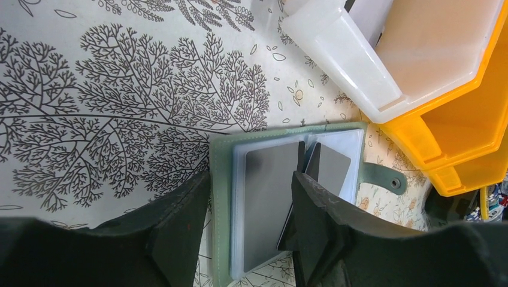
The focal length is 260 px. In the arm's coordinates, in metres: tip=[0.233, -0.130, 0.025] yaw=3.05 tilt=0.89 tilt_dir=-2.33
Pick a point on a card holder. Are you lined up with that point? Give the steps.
Card holder: pixel (223, 197)
Spot straight below the gripper: (238, 172)
Error right in the image ≈ -0.010 m
Error up in the image ≈ -0.015 m
Image right, in the arm's axes = (cos(yaw), sin(yaw)) = (cos(3.05), sin(3.05)) = (-0.996, 0.091)
Image up, in the arm's axes = (-sin(yaw), cos(yaw)) = (-0.091, -0.996)
Move = error right × image right + error up × image up = -0.010 × (-0.996, 0.091) + (-0.015) × (-0.091, -0.996) = (0.011, 0.014) m
New position = tip + move = (0.233, -0.130) + (0.011, 0.014) = (0.244, -0.116) m
Distance to move = √(0.011² + 0.014²) = 0.018 m
Lined up (within 0.02 m)? 0.018 < 0.02, so yes
